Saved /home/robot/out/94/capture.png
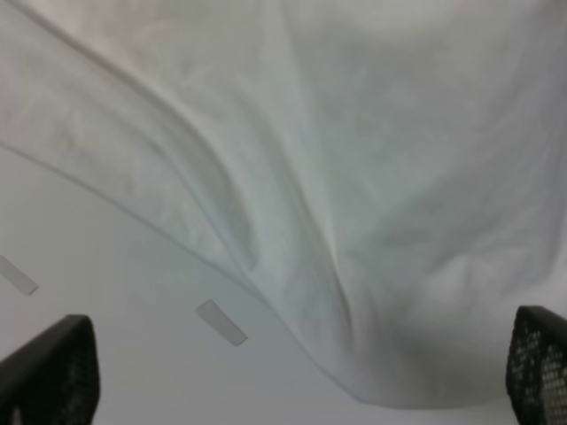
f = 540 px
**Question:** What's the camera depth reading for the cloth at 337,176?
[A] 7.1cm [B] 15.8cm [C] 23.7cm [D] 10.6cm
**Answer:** C

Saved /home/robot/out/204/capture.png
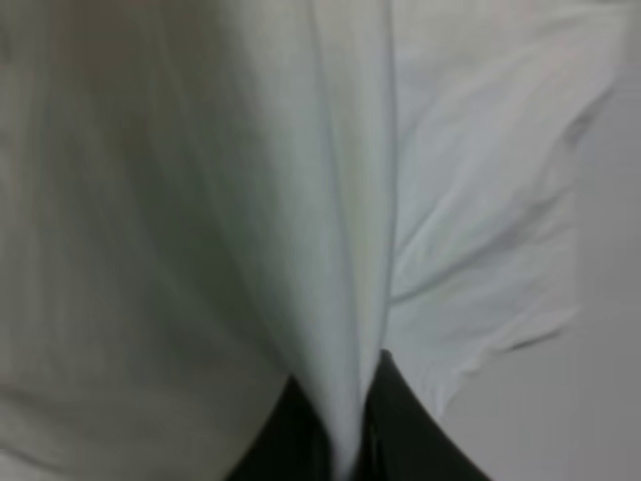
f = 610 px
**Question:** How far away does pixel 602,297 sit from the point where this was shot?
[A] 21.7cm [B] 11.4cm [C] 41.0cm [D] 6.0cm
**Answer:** C

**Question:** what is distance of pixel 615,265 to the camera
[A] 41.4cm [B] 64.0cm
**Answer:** A

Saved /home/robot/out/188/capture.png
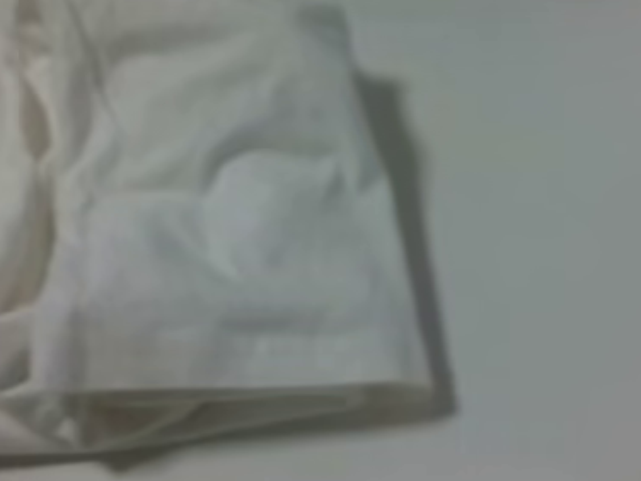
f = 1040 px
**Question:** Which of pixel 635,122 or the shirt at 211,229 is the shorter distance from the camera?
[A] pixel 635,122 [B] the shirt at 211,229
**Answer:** B

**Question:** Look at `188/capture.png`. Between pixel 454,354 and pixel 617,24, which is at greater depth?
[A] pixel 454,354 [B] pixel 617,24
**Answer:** B

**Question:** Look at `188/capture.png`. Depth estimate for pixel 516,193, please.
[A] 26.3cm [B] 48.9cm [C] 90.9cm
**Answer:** B

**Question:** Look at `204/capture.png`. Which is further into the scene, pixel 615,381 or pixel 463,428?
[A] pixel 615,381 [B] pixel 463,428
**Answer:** A

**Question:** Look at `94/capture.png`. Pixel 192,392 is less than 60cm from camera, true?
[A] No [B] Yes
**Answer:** B

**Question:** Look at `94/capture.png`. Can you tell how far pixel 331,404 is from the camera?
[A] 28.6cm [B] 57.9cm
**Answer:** A

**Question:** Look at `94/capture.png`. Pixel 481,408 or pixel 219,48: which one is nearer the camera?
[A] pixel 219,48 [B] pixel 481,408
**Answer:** A

